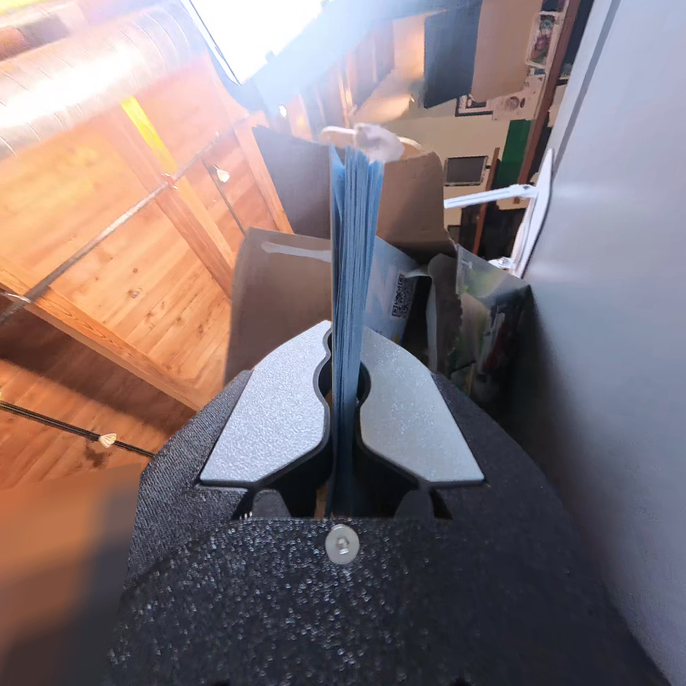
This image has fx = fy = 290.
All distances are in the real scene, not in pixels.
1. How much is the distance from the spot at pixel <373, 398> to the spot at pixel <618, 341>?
12.0 centimeters
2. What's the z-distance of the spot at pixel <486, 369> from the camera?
26.9 centimeters
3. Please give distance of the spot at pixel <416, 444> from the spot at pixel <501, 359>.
26.3 centimeters
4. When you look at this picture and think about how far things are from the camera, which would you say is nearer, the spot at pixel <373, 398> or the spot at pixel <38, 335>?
The spot at pixel <373, 398>
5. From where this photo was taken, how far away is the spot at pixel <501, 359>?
29.2 centimeters
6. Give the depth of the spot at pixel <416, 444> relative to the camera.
7.2 centimeters
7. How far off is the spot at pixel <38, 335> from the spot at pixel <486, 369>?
282.7 centimeters
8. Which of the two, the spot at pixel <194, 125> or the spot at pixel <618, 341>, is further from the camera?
The spot at pixel <194, 125>
